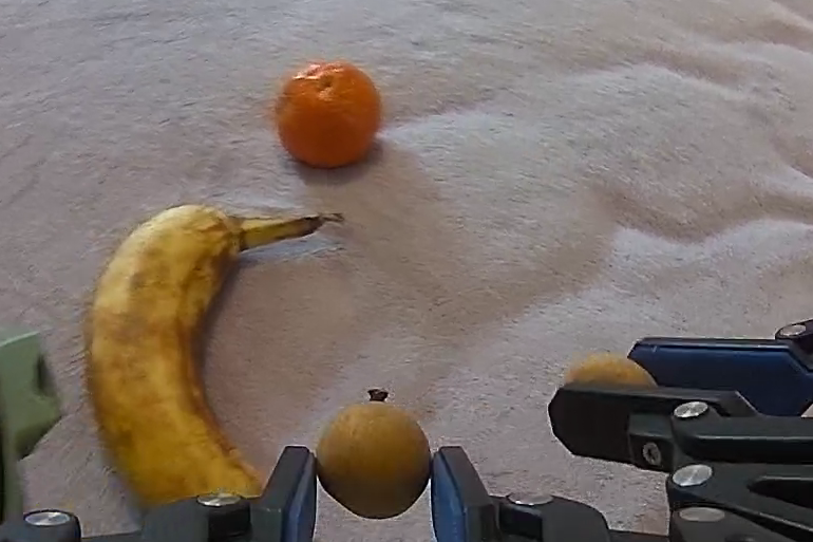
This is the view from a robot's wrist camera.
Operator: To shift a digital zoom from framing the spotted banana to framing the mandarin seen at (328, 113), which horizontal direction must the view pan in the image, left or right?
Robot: right
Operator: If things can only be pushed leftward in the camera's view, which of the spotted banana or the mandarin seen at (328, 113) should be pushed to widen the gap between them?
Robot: the spotted banana
